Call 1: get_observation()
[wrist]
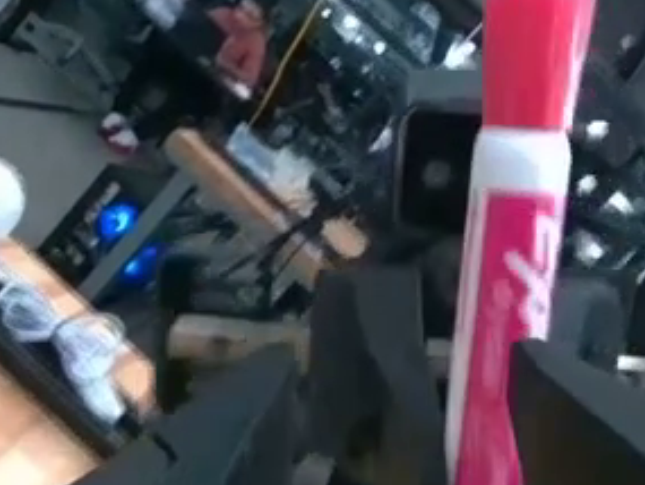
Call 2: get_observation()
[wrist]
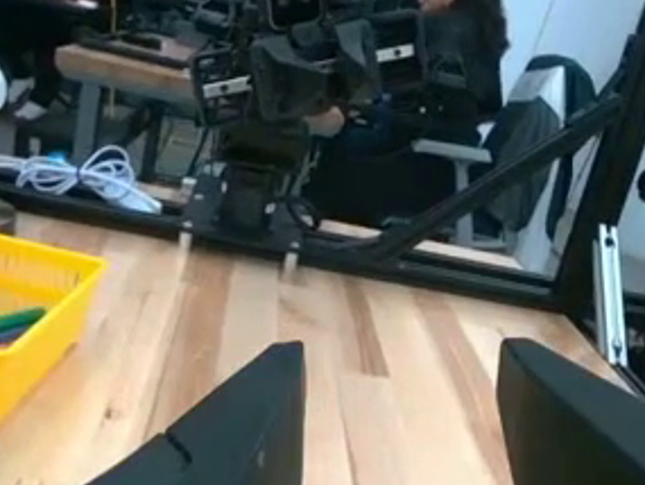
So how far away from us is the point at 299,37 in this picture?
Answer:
0.56 meters
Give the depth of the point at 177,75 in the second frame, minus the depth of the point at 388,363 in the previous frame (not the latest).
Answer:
1.82 meters
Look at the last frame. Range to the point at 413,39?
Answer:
0.57 meters
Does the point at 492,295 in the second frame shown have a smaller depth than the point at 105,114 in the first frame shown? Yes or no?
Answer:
Yes
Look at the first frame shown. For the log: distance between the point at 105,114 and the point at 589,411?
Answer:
4.88 meters
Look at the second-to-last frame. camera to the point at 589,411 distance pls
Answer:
0.08 meters
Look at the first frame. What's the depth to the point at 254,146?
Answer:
2.16 meters
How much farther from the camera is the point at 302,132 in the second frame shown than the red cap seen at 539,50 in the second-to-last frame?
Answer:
0.59 meters
